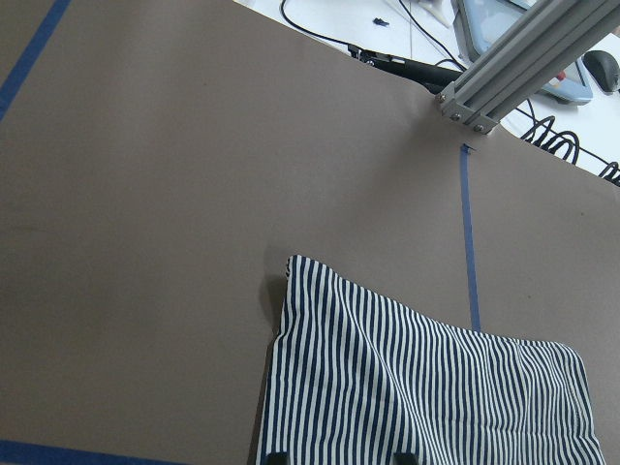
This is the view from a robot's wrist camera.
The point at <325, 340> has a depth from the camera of 31.7 cm.
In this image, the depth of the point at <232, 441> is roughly 27.5 cm.
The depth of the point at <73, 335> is 26.1 cm.
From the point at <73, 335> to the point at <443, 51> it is 71.8 cm.
